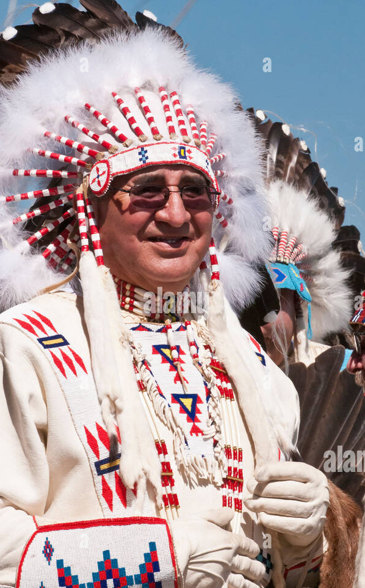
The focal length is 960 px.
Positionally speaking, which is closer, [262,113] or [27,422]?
[27,422]

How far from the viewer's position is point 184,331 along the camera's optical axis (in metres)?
3.22

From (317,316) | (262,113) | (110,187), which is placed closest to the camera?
(110,187)

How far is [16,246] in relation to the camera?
323 centimetres

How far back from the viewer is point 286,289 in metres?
5.66

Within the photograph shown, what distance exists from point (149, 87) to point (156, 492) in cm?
137

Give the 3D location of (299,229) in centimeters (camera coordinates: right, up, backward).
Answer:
(70, 38, -575)

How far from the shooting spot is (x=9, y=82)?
3378mm

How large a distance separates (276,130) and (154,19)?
191 cm

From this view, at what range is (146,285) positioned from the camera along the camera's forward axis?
3.13 m

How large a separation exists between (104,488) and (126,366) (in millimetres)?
395

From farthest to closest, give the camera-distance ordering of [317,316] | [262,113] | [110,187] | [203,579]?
[317,316] → [262,113] → [110,187] → [203,579]

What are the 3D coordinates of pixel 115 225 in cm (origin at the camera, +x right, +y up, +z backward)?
(-21, 22, -309)

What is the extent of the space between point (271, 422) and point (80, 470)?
0.72 meters

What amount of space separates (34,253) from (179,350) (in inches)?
23.8

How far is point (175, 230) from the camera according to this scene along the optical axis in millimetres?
3067

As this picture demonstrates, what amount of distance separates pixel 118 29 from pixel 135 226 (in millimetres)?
810

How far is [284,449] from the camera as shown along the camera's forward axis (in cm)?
317

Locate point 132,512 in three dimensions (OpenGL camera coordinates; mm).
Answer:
(-143, -628, -2744)

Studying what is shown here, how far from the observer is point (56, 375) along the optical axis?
9.33 feet

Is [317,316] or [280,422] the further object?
[317,316]

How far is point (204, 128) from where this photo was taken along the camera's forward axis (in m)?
3.30

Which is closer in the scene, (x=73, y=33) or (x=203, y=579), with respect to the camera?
(x=203, y=579)
